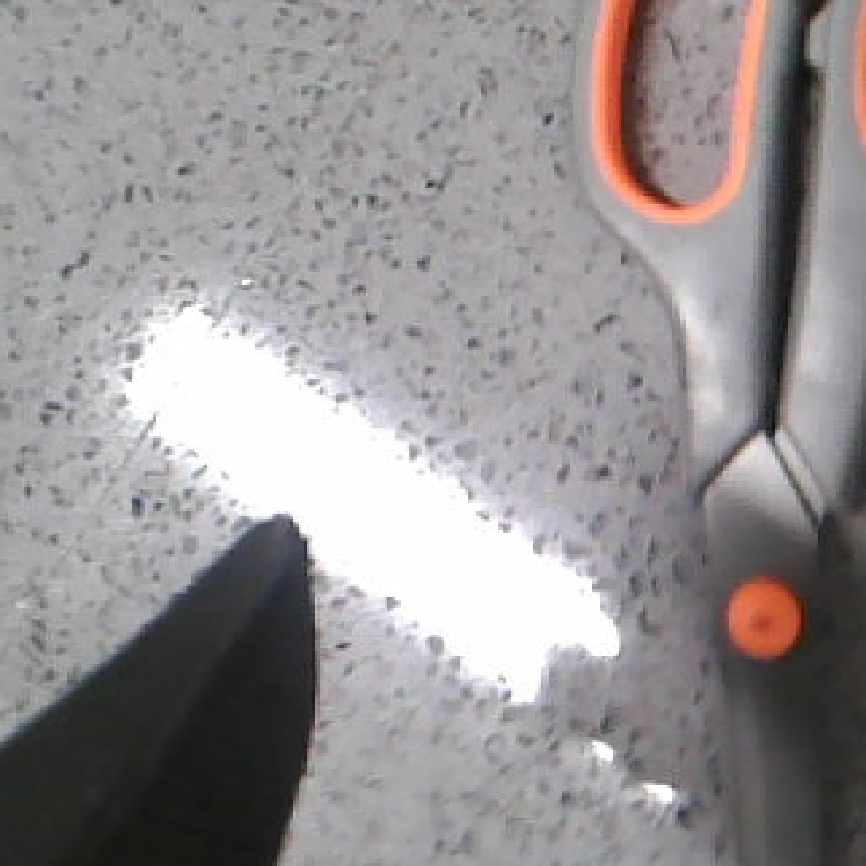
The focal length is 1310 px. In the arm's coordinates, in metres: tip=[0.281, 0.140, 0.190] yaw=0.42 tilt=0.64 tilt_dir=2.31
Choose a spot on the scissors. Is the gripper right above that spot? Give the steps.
Scissors: pixel (816, 205)
Going straight down, the gripper lands at: (730, 591)
Error right in the picture ≈ 0.016 m
Error up in the picture ≈ 0.052 m
Picture right, in the arm's axes = (cos(yaw), sin(yaw)) = (cos(0.42), sin(0.42)) = (0.913, 0.408)
Picture up, in the arm's axes = (-sin(yaw), cos(yaw)) = (-0.408, 0.913)
Move = error right × picture right + error up × picture up = 0.016 × (0.913, 0.408) + 0.052 × (-0.408, 0.913) = (-0.007, 0.054) m
Goal = tip + move = (0.281, 0.140) + (-0.007, 0.054) = (0.274, 0.194) m
Distance to move = √((-0.007)² + 0.054²) = 0.054 m
Lined up (within 0.02 m)? 0.054 ≥ 0.02, so no
